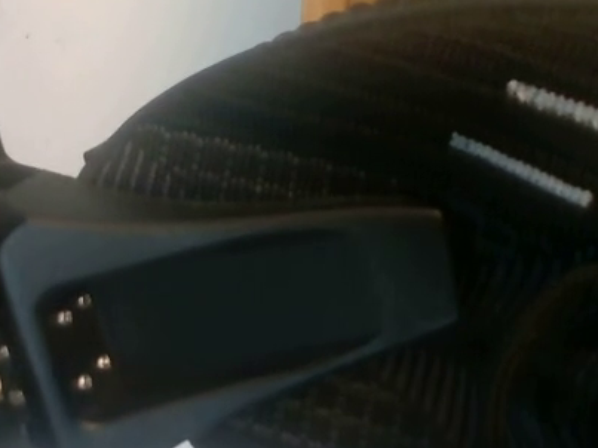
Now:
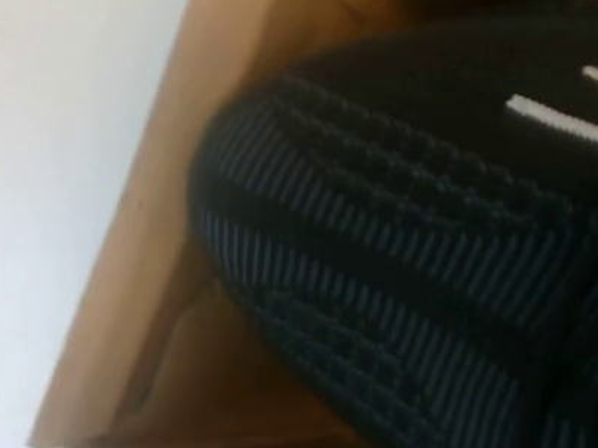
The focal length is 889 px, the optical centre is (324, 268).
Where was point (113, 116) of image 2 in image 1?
[169, 71]
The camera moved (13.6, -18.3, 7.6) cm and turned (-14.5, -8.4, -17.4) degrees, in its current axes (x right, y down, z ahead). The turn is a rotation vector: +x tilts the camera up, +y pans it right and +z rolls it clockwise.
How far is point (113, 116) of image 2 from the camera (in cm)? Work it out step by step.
Same point in image 1: (169, 71)
Lens distortion: small
Without the rotation = (169, 71) rotated by (14.5, 8.4, 17.4) degrees = (399, -200)
Parallax in y = -200 - 116 = -316 px
Pixels from centre = -200 - 268 = -468 px
Depth = (focal length × move down - pixels from centre × move ahead) / parallax = (889 × (-18.3) - (-468) × 7.6) / (-316) = (-16268.7 - (-3556.8)) / (-316) = -12711.9 / (-316) = 40.2 cm
